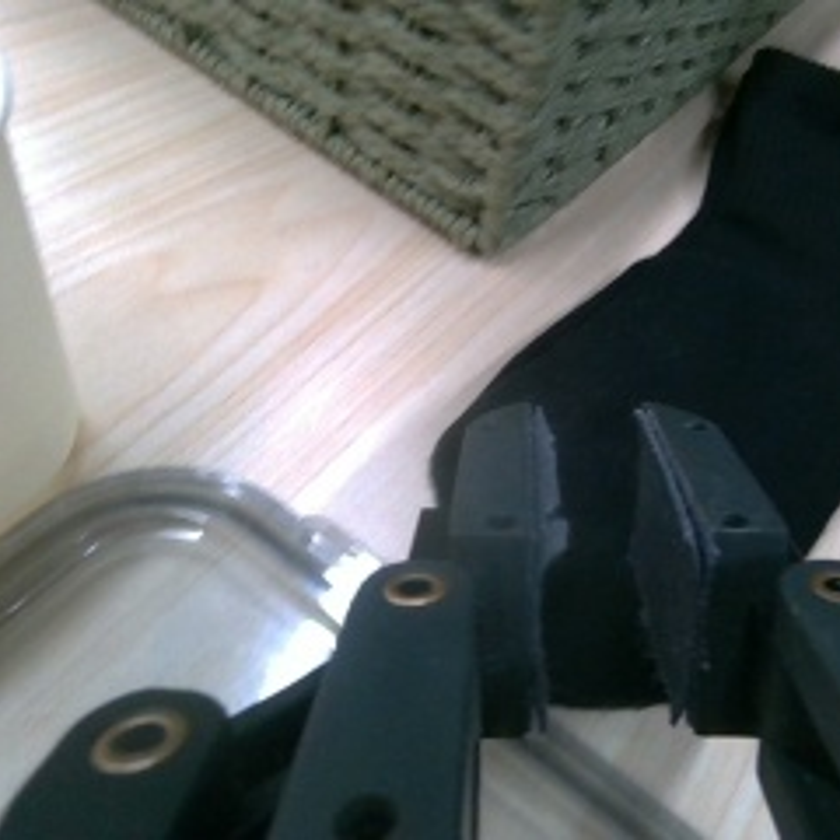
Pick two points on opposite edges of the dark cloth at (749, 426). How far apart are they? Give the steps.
Physical size ≈ 8.1 cm
Edge pixels: (594, 297), (839, 501)
Size in the image = sqrt((839 - 594)^2 + (501 - 297)^2) = 319 px
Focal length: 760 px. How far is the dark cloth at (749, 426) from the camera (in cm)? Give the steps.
Distance from the camera = focal length * physical size / size in the image = 760 * 8.1 / 319 = 19.3 cm
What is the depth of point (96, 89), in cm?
21.0
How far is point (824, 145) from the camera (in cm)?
25.6
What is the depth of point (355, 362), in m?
0.178
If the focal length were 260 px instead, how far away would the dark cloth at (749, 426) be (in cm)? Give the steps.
Distance from the camera = focal length * physical size / size in the image = 260 * 8.1 / 319 = 6.6 cm
